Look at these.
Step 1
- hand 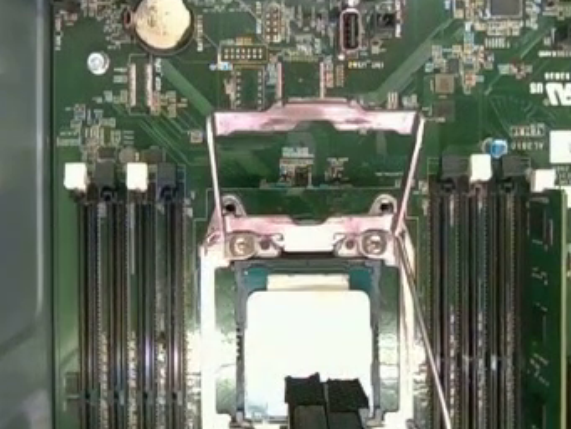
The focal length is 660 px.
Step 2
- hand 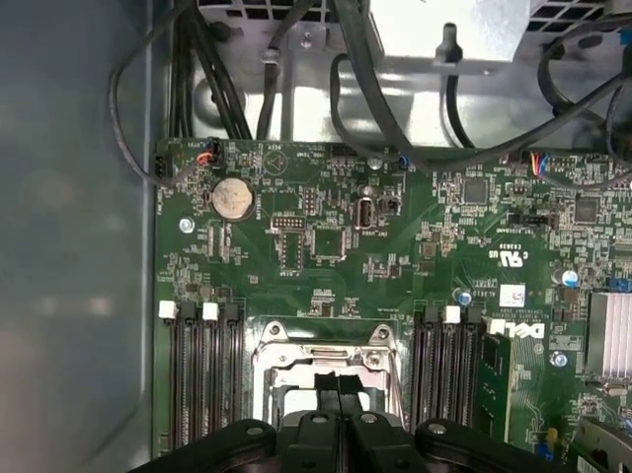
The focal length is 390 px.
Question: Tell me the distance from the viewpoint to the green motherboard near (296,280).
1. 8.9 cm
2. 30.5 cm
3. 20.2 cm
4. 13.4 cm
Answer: 3

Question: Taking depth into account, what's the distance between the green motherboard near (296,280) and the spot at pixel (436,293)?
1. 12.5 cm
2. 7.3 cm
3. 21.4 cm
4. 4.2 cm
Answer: 2

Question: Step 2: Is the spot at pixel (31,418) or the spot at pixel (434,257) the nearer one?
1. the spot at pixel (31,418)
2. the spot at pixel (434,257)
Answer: 1

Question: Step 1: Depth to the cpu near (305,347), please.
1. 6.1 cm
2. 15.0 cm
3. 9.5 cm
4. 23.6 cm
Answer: 4

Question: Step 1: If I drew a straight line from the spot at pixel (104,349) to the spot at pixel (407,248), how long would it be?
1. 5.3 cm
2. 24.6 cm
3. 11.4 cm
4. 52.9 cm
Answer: 3

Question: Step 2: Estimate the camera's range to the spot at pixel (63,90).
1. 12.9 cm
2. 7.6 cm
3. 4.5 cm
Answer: 1

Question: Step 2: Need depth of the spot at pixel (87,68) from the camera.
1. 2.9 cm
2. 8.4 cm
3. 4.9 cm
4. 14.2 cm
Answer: 4

